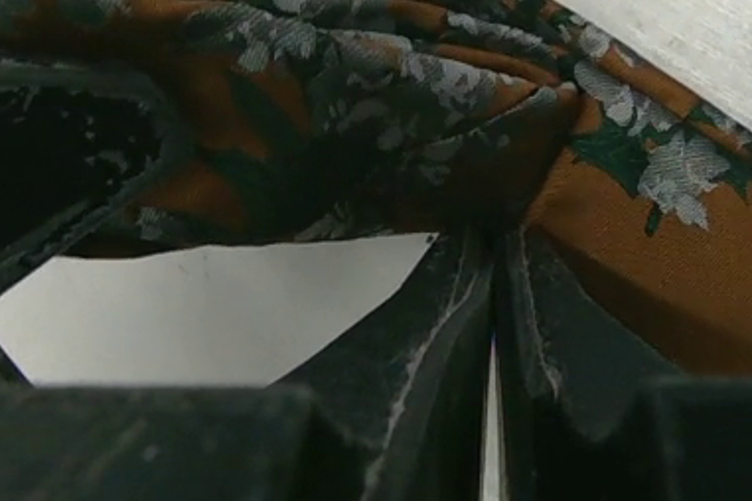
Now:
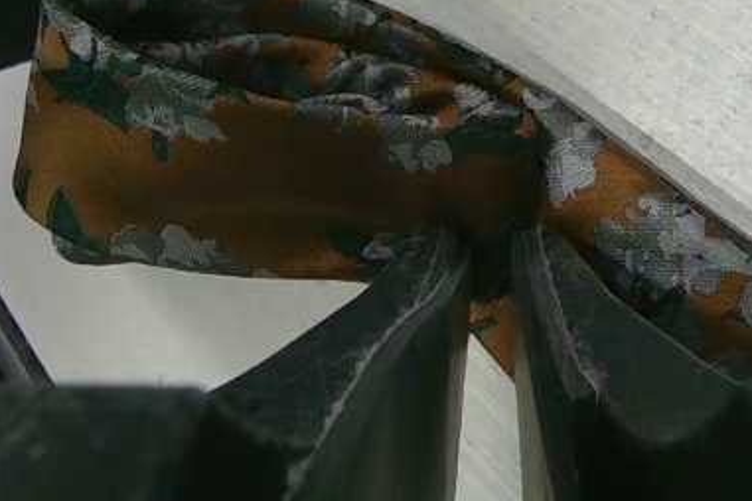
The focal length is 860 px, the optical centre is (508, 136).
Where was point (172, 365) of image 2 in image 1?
hidden
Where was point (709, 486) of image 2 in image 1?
on the gripper
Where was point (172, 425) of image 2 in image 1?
on the gripper
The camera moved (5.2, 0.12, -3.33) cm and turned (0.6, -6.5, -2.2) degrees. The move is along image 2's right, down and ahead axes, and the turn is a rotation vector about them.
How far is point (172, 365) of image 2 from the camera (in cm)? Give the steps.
Match in image 1: hidden, so can't triangulate
Estimated depth ≈ 22.7 cm
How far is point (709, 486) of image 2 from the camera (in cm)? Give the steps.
Match in image 1: it moves with the camera, so can't triangulate
Estimated depth ≈ 4.0 cm
